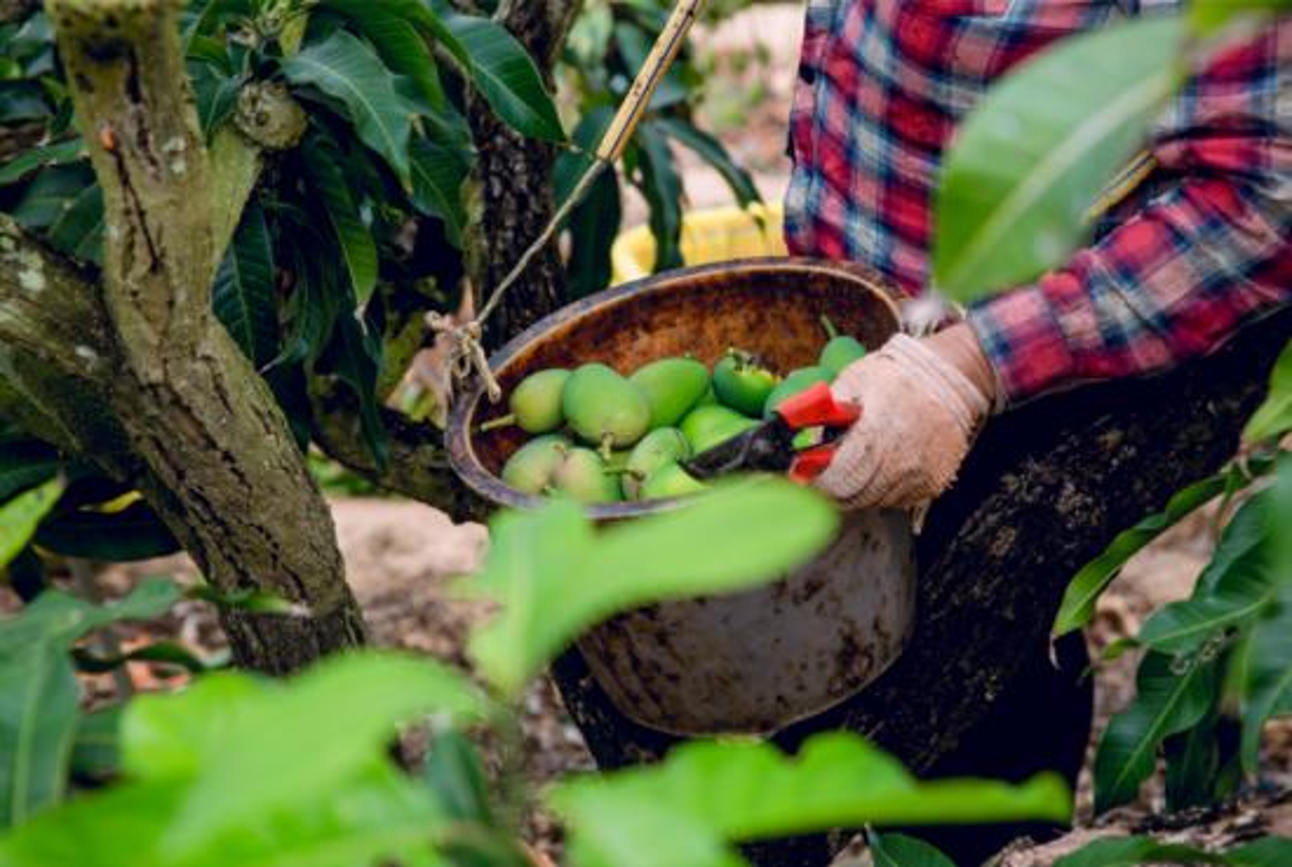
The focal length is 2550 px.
How far from the camera would you say the green mango located at (604,407) is?
[A] 2.00 meters
[B] 3.77 meters
Answer:
A
Give an estimate of the distance between the shirt cuff located at (1023,344) and the green mango located at (604,407).
[A] 1.24 meters
[B] 0.17 meters
[C] 0.64 meters
[D] 0.33 meters
Answer:
D
What would you say the width of the green mango located at (604,407) is?
[A] 0.09 meters
[B] 0.15 meters
[C] 0.06 meters
[D] 0.04 meters
Answer:
C
For my lab report, what is the width of the shirt cuff located at (1023,344)?
[A] 0.04 meters
[B] 0.02 meters
[C] 0.08 meters
[D] 0.16 meters
Answer:
C
Do you know how wide the rusty bucket located at (769,621) is?
[A] 0.37 meters
[B] 0.56 meters
Answer:
A
How wide is the tan leather glove located at (910,419), for grasping purposes?
[A] 0.11 meters
[B] 0.20 meters
Answer:
A
Find the distance between the tan leather glove located at (910,419) and the rusty bucket located at (769,621).
[A] 0.19 meters
[B] 0.13 meters
Answer:
A
From this vantage point, how far off is the rusty bucket located at (769,621)?
[A] 1.05 meters
[B] 1.94 meters
Answer:
B
